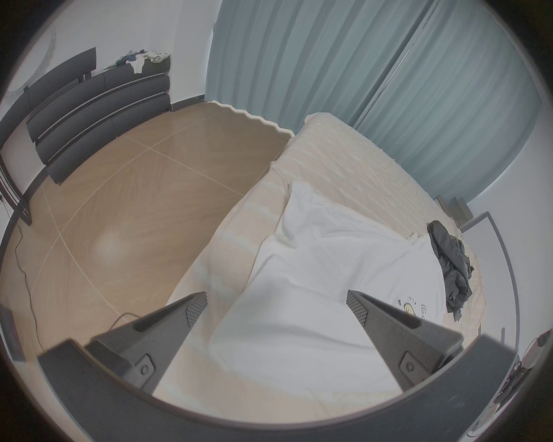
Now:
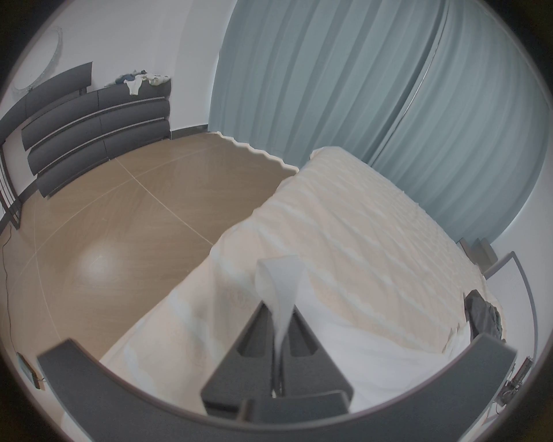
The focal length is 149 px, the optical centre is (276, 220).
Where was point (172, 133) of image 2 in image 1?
[173, 105]
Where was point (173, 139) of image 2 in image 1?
[174, 111]
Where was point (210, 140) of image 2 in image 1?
[208, 109]
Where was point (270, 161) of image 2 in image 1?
[266, 125]
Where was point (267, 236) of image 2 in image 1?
[295, 161]
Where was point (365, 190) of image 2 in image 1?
[347, 144]
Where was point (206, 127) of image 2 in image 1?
[202, 97]
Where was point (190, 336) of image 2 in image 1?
[277, 192]
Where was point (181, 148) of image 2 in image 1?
[185, 119]
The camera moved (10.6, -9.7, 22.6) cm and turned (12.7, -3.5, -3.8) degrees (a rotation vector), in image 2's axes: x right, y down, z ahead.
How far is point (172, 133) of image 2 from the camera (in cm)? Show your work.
Same point in image 1: (173, 105)
Lens distortion: too large to triangulate
Depth by eye ~ 110.6 cm
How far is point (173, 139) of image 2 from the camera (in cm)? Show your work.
Same point in image 1: (174, 111)
Lens distortion: too large to triangulate
Depth by eye ~ 115.0 cm
